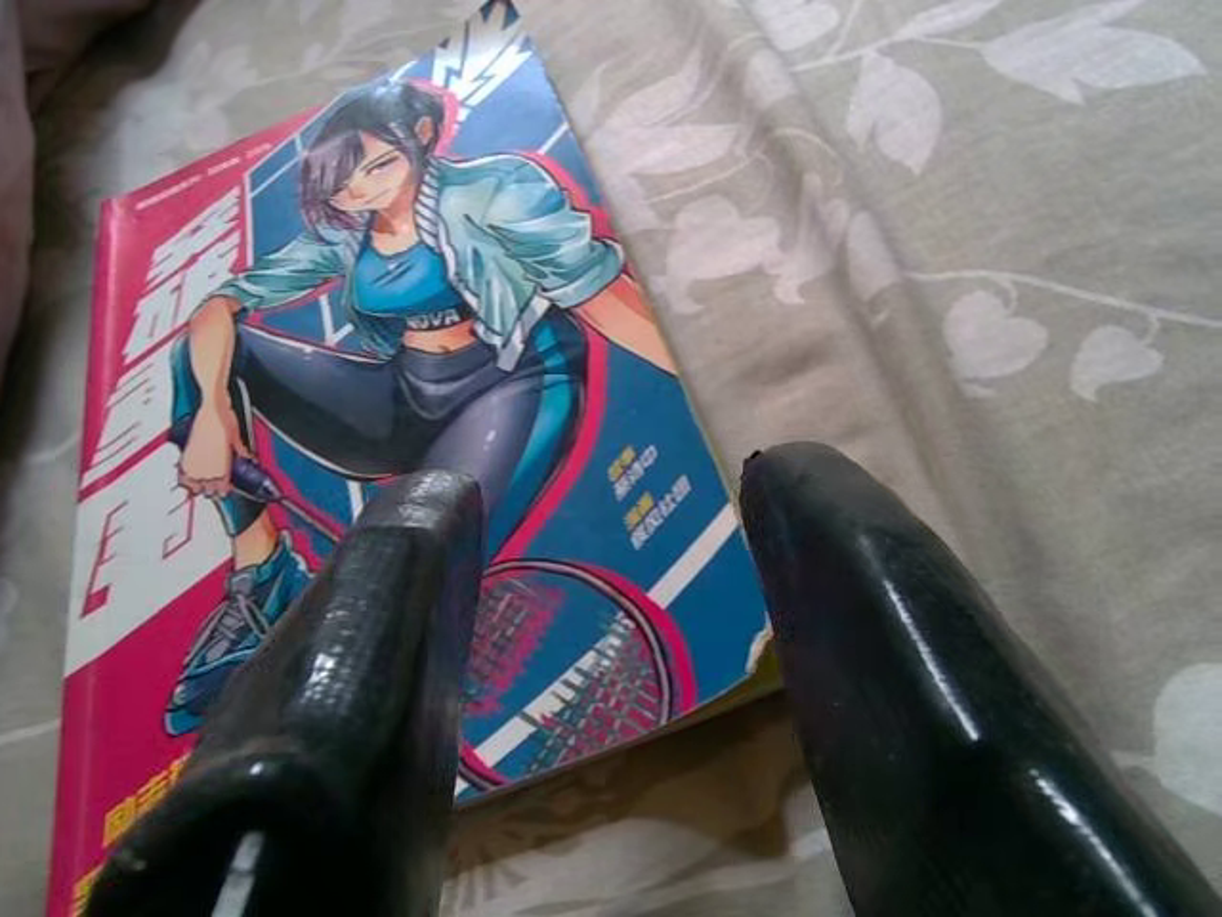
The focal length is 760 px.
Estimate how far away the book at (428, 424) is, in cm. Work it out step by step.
Real span ≈ 14.5 cm
Endpoints: (76, 562), (659, 334)
Span in pixels = √((659 − 76)² + (562 − 334)²) = 626 px
Depth = focal length × real span ÷ span in pixels = 760 × 14.5 ÷ 626 = 17.6 cm
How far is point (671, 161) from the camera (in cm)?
18.6
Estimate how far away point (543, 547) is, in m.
0.143
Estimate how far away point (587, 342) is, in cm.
16.1
